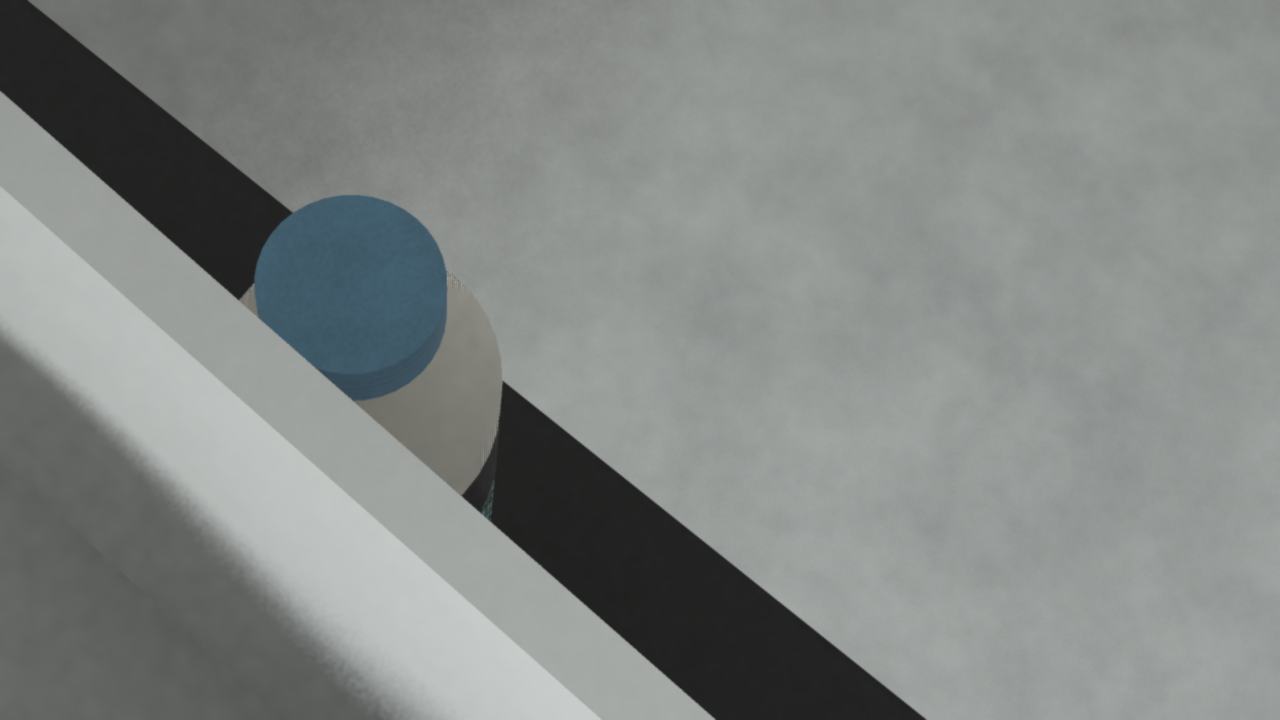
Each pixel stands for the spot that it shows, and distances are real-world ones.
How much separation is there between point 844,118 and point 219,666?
3.022 ft

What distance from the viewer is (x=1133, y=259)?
140.0cm

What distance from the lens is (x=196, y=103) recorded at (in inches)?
54.69

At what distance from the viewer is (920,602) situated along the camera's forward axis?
1328mm

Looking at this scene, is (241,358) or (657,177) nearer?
(241,358)

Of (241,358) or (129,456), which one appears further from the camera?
(129,456)

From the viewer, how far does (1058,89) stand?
4.691ft

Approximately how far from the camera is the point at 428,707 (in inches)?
15.65

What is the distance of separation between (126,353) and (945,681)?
99.6 cm

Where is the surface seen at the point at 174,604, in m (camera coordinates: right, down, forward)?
(-0.091, 0.048, 0.518)

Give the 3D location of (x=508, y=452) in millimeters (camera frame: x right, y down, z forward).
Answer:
(-28, 19, 557)

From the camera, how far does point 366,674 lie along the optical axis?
0.42m

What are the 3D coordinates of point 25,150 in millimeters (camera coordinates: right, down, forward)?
(-78, -26, 335)

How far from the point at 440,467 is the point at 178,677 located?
11.5 centimetres

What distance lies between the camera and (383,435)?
1.070 ft

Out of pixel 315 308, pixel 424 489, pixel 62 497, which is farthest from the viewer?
pixel 62 497

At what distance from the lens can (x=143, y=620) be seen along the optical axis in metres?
0.54

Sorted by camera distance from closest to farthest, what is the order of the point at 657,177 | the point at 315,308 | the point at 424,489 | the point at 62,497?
the point at 424,489 < the point at 315,308 < the point at 62,497 < the point at 657,177

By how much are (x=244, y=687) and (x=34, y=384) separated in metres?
0.12

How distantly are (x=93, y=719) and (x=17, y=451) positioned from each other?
0.06 m

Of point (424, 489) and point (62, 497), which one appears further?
point (62, 497)

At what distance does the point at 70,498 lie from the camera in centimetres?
51.0

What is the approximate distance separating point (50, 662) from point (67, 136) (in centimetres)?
11.7
